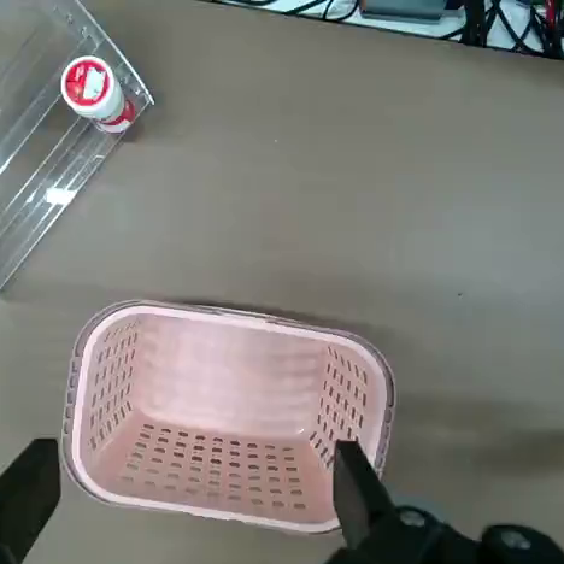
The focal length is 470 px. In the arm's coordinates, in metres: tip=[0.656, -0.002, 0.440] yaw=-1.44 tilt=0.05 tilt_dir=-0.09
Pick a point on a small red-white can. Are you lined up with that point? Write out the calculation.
Small red-white can: at (92, 89)
Going straight down, the gripper lands at: (219, 308)
Error right in the image ≈ -0.122 m
Error up in the image ≈ 0.229 m
Image right, in the arm's axes = (cos(yaw), sin(yaw)) = (cos(-1.44), sin(-1.44)) = (0.130, -0.991)
Image up, in the arm's axes = (-sin(yaw), cos(yaw)) = (0.991, 0.130)
Move = error right × image right + error up × image up = -0.122 × (0.130, -0.991) + 0.229 × (0.991, 0.130) = (0.211, 0.151) m
Goal = tip + move = (0.656, -0.002) + (0.211, 0.151) = (0.867, 0.149) m
Length of the move = √(0.211² + 0.151²) = 0.259 m
Lined up (within 0.02 m)? 0.259 ≥ 0.02, so no
